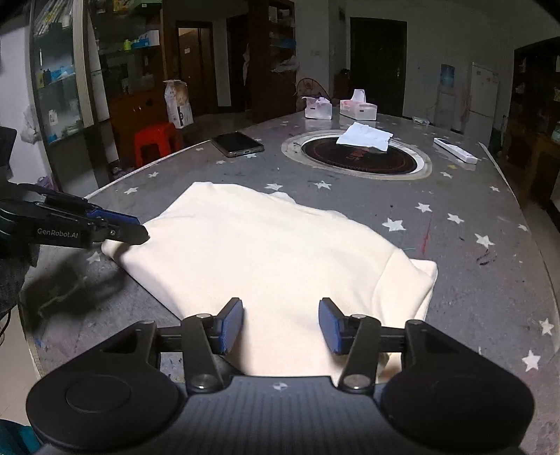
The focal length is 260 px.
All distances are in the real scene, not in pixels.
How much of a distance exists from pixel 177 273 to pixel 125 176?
0.38 metres

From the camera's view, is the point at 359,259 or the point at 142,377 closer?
the point at 142,377

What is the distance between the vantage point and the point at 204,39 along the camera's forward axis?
360.2 cm

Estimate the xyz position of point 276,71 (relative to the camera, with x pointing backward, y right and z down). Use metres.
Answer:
(-3.358, -0.047, -2.613)

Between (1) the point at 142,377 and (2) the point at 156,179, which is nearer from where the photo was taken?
(1) the point at 142,377

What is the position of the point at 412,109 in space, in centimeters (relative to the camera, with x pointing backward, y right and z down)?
(-374.2, 235.9, -237.3)

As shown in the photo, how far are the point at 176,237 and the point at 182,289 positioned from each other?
0.06m

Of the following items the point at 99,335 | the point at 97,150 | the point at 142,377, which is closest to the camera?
the point at 142,377

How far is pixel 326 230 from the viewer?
0.20 meters

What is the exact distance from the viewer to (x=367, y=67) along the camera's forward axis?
3698 millimetres

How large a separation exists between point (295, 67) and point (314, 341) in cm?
450.6

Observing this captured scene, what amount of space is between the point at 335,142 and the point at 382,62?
4534mm

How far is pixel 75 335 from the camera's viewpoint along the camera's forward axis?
156 mm

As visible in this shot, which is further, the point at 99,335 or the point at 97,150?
the point at 97,150

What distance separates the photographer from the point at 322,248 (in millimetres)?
184

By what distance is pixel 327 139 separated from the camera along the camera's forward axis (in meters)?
0.56

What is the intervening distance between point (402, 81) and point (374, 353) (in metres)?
5.00

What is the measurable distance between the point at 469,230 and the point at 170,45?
2752mm

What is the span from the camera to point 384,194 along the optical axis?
0.33 m

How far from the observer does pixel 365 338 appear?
0.08m

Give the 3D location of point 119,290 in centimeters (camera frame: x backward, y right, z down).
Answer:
(-19.9, -14.4, 4.3)

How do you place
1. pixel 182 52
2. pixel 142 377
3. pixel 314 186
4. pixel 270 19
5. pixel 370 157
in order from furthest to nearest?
pixel 182 52 > pixel 270 19 > pixel 370 157 > pixel 314 186 > pixel 142 377

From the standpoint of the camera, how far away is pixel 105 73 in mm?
1382
